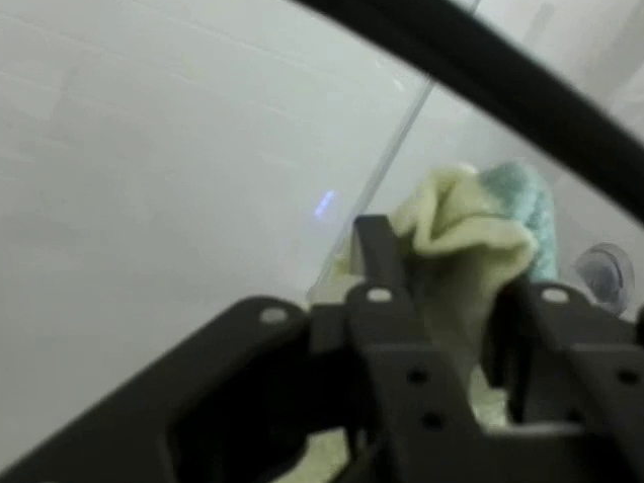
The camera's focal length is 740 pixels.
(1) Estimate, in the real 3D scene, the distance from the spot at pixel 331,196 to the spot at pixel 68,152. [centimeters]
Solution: 57.8 cm
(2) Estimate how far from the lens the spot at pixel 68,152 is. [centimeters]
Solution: 150.3 cm
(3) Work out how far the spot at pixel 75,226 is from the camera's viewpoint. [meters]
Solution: 1.605 m
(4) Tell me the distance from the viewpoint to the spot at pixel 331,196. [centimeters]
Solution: 168.6 cm
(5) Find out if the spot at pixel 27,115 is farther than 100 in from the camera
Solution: no
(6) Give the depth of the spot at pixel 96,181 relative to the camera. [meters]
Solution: 1.554 m
